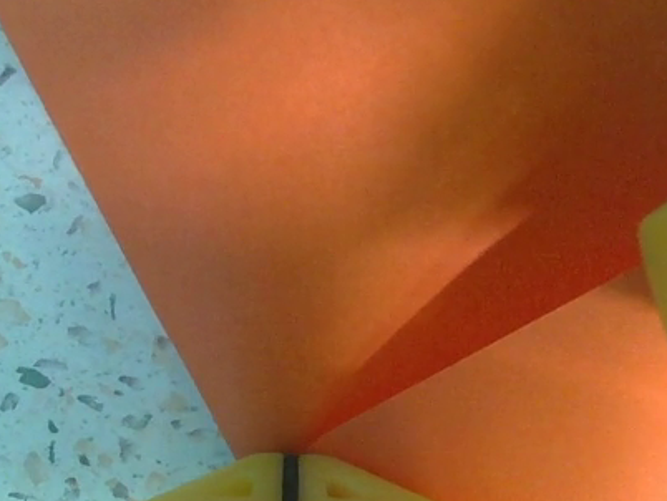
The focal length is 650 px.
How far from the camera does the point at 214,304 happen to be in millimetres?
90

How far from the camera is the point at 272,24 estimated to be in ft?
0.277

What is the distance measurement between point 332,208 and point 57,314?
4.3 centimetres

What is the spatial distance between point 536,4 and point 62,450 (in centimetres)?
9.2

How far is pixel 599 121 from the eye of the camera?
86 mm

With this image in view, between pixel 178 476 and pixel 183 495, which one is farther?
pixel 178 476

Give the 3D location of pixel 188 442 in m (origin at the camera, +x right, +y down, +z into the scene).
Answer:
(-0.022, 0.028, 0.094)

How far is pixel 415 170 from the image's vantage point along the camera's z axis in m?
0.087

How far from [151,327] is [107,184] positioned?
0.021 meters

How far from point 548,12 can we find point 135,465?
86 mm

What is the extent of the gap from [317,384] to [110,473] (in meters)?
0.035

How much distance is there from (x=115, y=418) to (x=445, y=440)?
4.9 centimetres

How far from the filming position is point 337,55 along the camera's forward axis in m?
0.085

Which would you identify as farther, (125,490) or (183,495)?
(125,490)

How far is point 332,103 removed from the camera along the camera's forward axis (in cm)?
8.6

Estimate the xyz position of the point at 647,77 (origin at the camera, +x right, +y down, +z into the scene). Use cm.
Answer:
(4.0, -2.2, 8.5)

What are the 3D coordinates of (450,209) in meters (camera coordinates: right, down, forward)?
(0.016, -0.005, 0.088)

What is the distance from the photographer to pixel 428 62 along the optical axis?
0.085 meters

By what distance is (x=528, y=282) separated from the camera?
9.0 centimetres

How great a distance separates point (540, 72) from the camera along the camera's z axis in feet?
0.278
